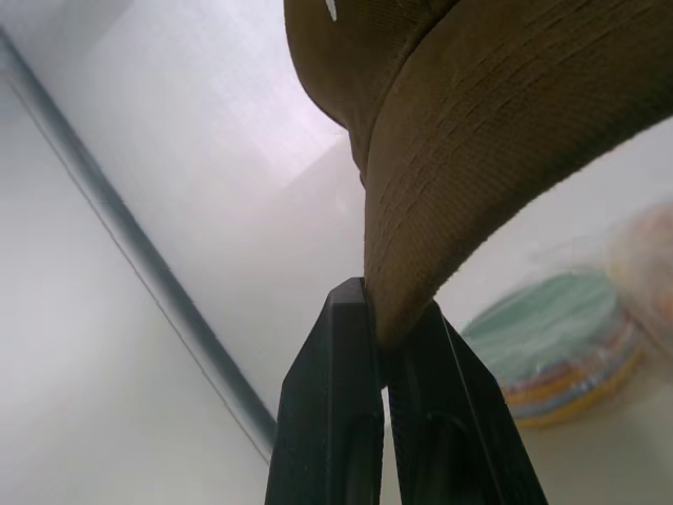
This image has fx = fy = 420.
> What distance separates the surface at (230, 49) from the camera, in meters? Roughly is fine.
0.77
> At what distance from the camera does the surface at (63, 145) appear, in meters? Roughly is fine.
0.88
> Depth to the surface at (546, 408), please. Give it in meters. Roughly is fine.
0.42
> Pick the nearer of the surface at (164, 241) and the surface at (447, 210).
surface at (447, 210)
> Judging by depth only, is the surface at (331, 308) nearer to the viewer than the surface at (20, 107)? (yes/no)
yes
